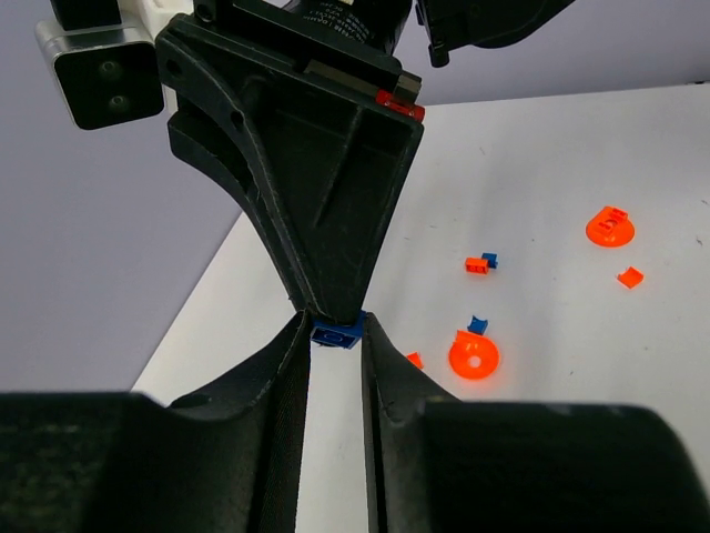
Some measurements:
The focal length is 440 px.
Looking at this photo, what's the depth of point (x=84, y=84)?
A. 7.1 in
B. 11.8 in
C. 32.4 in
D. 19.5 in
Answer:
A.
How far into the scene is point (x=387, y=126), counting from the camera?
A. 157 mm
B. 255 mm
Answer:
A.
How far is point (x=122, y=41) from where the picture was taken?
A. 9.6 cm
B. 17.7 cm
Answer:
B.
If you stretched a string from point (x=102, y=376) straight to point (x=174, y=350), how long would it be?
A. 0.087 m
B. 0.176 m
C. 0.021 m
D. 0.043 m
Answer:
A.
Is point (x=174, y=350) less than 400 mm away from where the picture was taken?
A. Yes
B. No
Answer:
B.
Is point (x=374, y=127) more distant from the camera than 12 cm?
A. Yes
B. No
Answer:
A.
